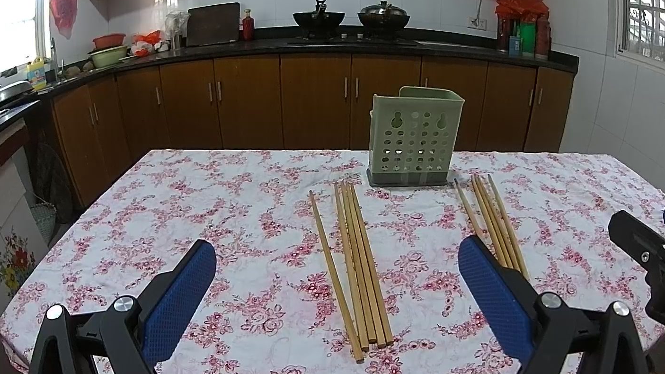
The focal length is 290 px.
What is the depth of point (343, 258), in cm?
31.1
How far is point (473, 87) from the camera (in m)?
1.538
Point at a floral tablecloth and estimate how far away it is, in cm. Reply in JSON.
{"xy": [244, 370], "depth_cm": 18.1}
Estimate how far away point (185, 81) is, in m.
1.496
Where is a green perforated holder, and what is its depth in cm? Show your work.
Location: (414, 138)
Edge pixels: (412, 186), (418, 86)
Apparent size = sqrt((418 - 412)^2 + (186 - 86)^2) = 100 px
True size: about 15.8 cm
Distance from the camera = focal length * true size / apparent size = 290 * 15.8 / 100 = 45.8 cm
